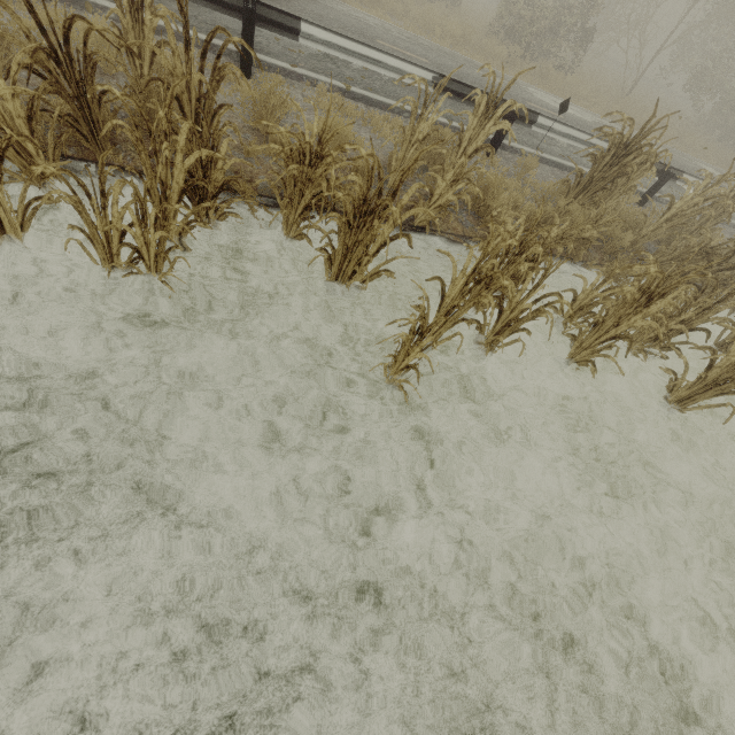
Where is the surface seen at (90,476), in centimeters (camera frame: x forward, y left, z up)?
(262, 198, -77)

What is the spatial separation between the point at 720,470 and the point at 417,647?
17.5 ft

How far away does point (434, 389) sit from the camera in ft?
14.0

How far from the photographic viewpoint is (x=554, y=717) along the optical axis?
2764mm

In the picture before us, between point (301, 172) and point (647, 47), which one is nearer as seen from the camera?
point (301, 172)

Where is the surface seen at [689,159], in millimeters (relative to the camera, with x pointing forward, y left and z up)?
(16703, -14641, 9474)

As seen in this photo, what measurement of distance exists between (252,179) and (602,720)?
6.36 m

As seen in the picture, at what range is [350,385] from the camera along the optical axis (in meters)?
3.89

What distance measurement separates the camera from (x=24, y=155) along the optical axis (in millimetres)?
3238

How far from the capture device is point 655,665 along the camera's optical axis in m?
3.27

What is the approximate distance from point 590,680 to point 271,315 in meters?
4.39

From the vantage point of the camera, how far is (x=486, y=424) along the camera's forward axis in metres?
4.24

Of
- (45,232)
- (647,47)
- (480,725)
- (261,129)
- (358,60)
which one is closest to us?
(480,725)

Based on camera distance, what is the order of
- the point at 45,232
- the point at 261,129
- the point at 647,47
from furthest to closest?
1. the point at 647,47
2. the point at 261,129
3. the point at 45,232

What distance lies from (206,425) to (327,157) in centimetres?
275

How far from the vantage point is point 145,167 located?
324 centimetres

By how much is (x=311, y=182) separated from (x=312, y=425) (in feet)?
8.26

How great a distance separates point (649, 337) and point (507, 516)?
3.95 metres

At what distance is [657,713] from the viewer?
3.03 meters

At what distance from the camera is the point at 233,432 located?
3162 mm

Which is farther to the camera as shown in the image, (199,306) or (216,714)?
(199,306)

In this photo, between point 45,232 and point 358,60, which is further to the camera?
point 358,60

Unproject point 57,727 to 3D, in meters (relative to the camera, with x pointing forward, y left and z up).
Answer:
(1.93, 1.63, -1.89)
